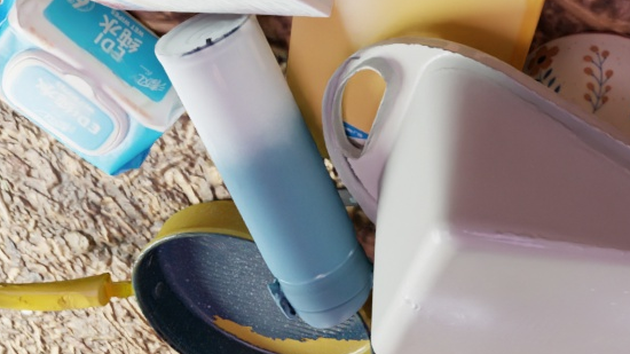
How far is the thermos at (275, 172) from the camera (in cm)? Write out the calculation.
Edge pixels: (196, 17), (351, 317)
True size parallel to the image plane ≈ 21.4 cm
Size in the image = √((351 - 196)² + (317 - 17)²) = 338 px
Focal length ≈ 1050 px
Distance from the camera = focal length × true size / size in the image = 1050 × 21.4 / 338 = 66.5 cm
